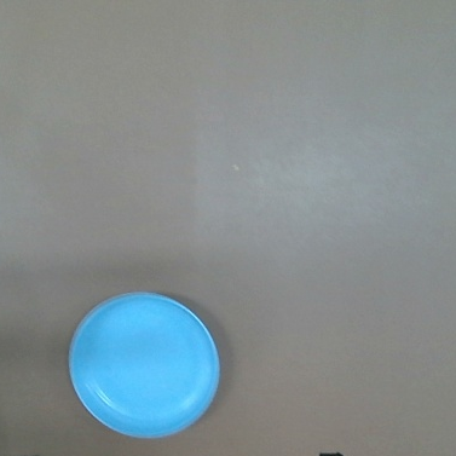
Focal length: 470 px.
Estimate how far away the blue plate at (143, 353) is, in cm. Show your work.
Real size ≈ 19.7 cm
Edges: (70, 365), (218, 365)
Apparent size = 218 − 70 = 148 px
Distance from the camera = focal length × real size ÷ apparent size = 470 × 19.7 ÷ 148 = 62.6 cm
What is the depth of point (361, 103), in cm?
58.2
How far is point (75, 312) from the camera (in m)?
0.64
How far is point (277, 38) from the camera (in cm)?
57.4
